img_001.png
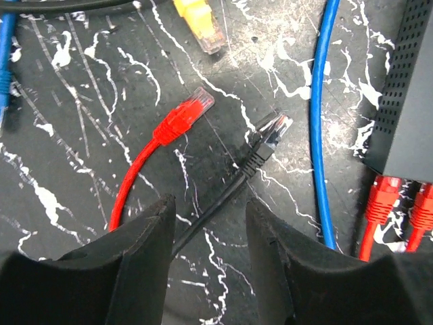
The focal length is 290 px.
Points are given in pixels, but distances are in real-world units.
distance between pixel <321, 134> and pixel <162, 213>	116 millimeters
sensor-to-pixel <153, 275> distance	95 millimeters
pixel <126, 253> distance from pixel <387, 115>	157 millimeters
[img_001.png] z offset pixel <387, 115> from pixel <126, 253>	89 millimeters
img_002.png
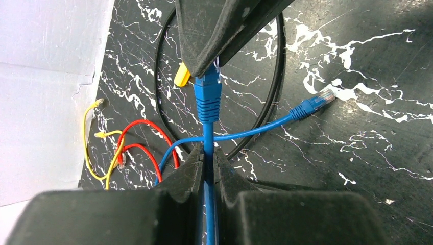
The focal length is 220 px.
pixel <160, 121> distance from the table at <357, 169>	306 millimeters
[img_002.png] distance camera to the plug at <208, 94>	113 millimeters
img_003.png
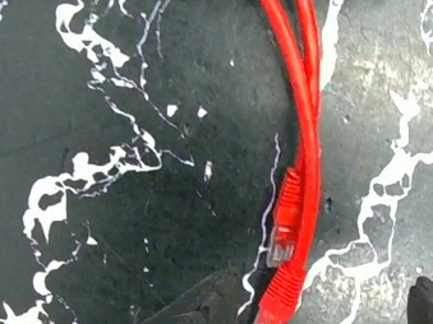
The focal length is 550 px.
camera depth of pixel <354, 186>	224 millimeters
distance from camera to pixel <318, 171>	216 millimeters
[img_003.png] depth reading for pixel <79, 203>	240 millimeters
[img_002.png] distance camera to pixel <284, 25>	240 millimeters
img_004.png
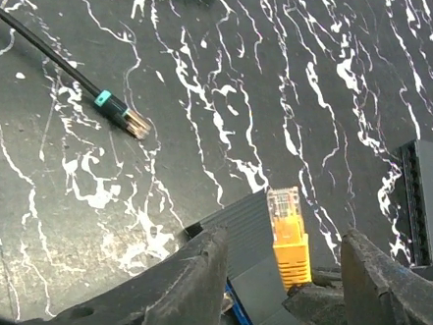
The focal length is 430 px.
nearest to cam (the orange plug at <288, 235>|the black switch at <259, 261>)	The orange plug
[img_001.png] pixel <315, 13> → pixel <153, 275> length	159 millimeters
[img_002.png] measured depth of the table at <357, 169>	200 millimeters
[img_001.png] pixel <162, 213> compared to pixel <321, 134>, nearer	Pixel <162, 213>
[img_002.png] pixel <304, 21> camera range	225 millimeters
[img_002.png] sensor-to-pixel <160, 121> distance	400 millimeters
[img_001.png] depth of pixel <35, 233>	209 millimeters
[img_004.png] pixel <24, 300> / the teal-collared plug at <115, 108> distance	145 millimeters
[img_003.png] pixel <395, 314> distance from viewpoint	226 millimeters
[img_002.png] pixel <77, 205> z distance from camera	33 millimeters
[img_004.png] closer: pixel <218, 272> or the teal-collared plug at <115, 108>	Pixel <218, 272>
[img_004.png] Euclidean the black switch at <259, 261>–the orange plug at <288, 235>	175 millimeters
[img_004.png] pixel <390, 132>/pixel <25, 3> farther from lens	Pixel <390, 132>
